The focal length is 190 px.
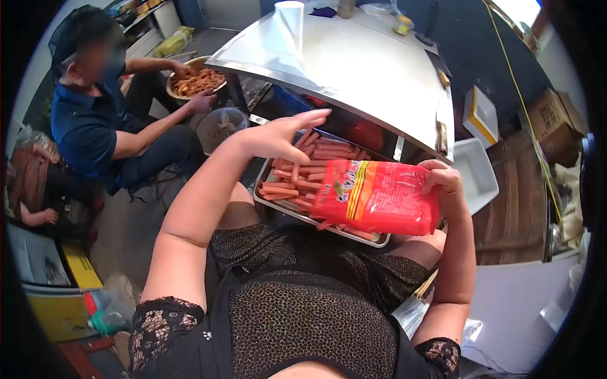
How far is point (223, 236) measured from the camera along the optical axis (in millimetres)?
411

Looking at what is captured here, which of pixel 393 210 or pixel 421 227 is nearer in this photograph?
pixel 421 227

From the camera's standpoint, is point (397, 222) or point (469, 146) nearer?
point (397, 222)

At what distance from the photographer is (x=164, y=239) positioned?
229 millimetres

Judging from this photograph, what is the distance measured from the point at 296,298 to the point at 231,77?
75.7 centimetres

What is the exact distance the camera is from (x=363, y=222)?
1.079 ft

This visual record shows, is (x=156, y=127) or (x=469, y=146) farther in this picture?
(x=469, y=146)

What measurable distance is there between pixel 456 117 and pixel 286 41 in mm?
1012

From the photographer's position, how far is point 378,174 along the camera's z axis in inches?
14.04

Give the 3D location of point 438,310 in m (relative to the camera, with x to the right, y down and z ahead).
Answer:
(0.276, 0.255, 0.249)

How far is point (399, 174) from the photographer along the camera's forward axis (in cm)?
33.0

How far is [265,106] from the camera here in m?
1.08

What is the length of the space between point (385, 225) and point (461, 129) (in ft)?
3.18

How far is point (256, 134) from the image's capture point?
0.29 metres

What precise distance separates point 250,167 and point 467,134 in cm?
123.8

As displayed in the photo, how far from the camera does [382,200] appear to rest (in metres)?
0.34

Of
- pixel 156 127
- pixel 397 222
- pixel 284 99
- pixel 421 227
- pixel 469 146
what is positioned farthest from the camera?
pixel 284 99

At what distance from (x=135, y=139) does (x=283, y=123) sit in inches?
20.96

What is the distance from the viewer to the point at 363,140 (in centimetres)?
84.0

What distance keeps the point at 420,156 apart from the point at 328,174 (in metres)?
0.61

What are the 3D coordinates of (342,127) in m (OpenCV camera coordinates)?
(0.193, -0.253, 0.849)

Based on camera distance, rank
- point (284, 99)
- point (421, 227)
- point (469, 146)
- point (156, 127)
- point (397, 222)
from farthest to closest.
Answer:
point (284, 99) > point (469, 146) > point (156, 127) > point (397, 222) > point (421, 227)

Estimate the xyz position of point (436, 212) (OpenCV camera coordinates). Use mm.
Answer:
(241, 51, 281)
